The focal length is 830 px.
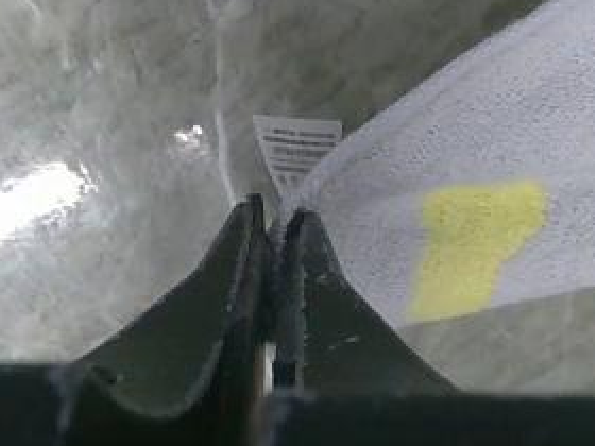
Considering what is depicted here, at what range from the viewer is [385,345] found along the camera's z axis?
8.8 centimetres

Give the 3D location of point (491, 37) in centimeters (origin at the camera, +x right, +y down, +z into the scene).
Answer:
(4.5, -4.3, 18.7)

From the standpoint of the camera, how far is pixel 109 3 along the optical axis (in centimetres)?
18.0

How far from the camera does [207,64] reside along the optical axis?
0.625ft

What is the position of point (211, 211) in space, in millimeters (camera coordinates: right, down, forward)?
(-21, -3, 207)

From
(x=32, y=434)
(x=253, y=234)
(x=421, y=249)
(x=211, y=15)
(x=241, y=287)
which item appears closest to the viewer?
(x=32, y=434)

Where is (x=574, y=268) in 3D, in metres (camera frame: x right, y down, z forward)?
(0.075, 0.012, 0.227)

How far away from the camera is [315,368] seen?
0.267 ft

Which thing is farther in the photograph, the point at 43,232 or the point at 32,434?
the point at 43,232

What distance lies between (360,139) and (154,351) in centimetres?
11.0

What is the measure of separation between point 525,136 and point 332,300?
11.4 centimetres

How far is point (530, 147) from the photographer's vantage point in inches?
7.93

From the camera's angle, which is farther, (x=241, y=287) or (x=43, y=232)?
(x=43, y=232)

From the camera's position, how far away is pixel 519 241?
0.710ft

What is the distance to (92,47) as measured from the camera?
0.601 ft

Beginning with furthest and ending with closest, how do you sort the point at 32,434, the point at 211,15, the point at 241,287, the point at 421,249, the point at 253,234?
the point at 421,249, the point at 211,15, the point at 253,234, the point at 241,287, the point at 32,434

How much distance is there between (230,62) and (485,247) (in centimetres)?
8.1

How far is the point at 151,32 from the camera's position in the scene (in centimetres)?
18.4

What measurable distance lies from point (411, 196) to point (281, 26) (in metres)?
0.051

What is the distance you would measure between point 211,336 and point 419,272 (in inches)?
5.16

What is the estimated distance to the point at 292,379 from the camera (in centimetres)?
8.1

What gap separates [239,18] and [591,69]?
3.38 inches

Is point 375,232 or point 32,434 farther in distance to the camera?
point 375,232
